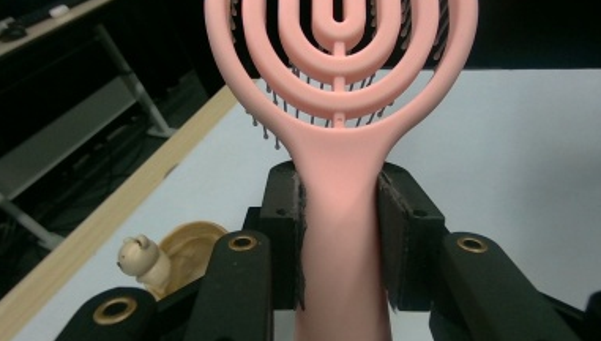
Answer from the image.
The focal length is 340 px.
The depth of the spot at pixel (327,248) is 7.7 cm.
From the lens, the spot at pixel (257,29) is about 8.1 cm away.
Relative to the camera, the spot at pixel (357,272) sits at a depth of 7.6 cm.
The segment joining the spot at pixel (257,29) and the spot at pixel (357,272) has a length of 6.1 cm.
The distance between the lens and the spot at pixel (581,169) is 29.9 cm.
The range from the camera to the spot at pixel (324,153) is 8.1 cm.
